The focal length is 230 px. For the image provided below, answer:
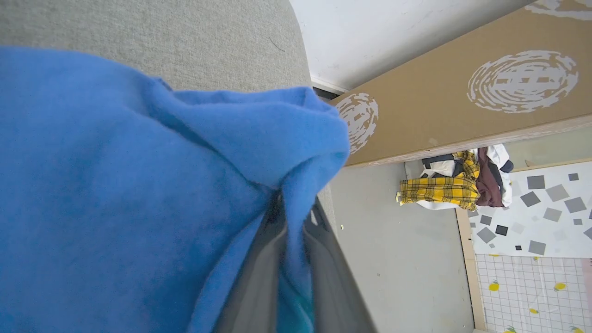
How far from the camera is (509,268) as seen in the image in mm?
1298

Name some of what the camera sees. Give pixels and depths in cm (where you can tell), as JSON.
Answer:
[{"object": "brown board", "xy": [439, 102], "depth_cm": 54.5}, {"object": "garment", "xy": [138, 185]}]

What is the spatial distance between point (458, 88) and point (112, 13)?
24.58 inches

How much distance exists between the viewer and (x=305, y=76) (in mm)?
287

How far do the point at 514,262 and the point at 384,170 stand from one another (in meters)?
1.082

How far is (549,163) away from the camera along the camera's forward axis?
1169mm

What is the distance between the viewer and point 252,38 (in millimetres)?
223

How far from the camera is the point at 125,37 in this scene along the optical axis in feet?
0.464

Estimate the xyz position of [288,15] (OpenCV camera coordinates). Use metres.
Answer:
(-0.008, -0.198, 0.299)

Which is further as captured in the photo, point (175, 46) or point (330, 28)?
point (330, 28)

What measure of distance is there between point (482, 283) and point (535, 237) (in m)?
0.416

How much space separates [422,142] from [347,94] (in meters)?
0.284

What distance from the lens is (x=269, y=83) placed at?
22.7 cm

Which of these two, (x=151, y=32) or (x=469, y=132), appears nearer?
(x=151, y=32)

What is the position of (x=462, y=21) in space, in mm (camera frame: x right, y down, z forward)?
(409, -352, 537)

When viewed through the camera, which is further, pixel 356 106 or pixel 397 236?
pixel 397 236

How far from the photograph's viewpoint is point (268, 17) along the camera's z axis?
0.254 m

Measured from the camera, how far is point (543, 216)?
118.2 centimetres
